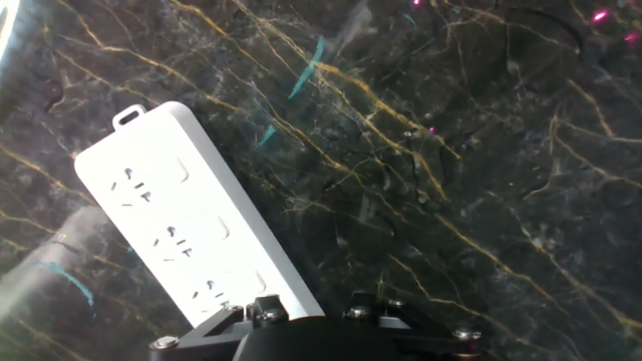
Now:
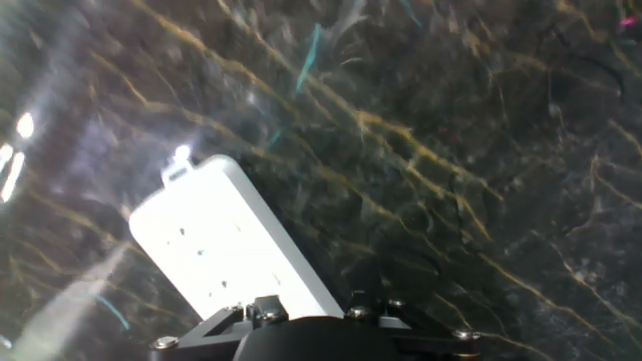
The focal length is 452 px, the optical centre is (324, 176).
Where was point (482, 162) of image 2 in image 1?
[439, 119]
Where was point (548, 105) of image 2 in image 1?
[506, 62]
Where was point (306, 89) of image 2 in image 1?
[263, 36]
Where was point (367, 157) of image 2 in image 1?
[324, 110]
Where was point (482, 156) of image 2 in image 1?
[439, 113]
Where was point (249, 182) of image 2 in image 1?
[202, 129]
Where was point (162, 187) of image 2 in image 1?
[112, 131]
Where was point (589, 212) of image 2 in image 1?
[547, 174]
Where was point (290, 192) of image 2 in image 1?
[245, 142]
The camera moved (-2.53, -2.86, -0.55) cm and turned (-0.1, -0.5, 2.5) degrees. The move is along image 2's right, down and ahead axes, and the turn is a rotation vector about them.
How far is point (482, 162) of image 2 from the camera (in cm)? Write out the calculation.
In image 1: (439, 119)
Lens distortion: small
Without the rotation = (439, 119) rotated by (0.1, 0.5, -2.5) degrees = (441, 113)
Shift in y = 113 - 162 = -49 px
Pixels from centre = 113 - 176 = -63 px
Depth = (focal length * move down - pixels from centre * move ahead) / shift = (452 * (-2.86) - (-63) * (-0.55)) / (-49) = (-1292.72 - 34.65) / (-49) = -1327.37 / (-49) = 27.1 cm
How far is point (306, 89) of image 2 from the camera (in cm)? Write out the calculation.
In image 1: (263, 36)
Lens distortion: small
Without the rotation = (263, 36) rotated by (0.1, 0.5, -2.5) degrees = (261, 38)
Shift in y = 38 - 89 = -51 px
Pixels from centre = 38 - 176 = -138 px
Depth = (focal length * move down - pixels from centre * move ahead) / shift = (452 * (-2.86) - (-138) * (-0.55)) / (-51) = (-1292.72 - 75.9) / (-51) = -1368.62 / (-51) = 26.8 cm
